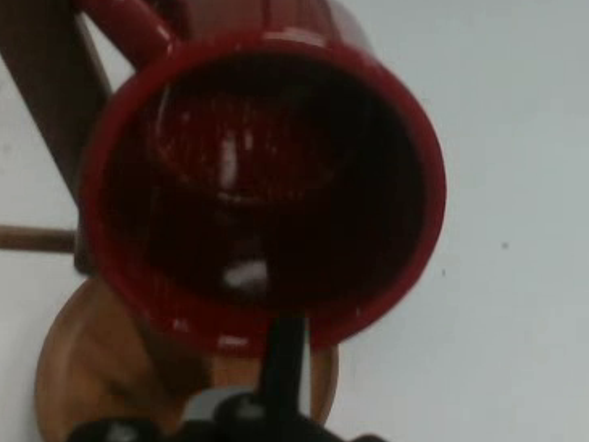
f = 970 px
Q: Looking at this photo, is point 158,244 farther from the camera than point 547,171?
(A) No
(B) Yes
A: A
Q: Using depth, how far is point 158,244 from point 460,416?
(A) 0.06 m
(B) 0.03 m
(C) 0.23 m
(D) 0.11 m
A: C
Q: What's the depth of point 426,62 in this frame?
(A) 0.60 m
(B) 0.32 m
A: A
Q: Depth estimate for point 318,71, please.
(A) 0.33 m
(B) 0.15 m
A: A
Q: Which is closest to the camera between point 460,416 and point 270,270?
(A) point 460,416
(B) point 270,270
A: B
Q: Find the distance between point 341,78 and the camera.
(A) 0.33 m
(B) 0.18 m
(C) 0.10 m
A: A
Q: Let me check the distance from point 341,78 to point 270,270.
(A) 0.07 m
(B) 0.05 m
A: A
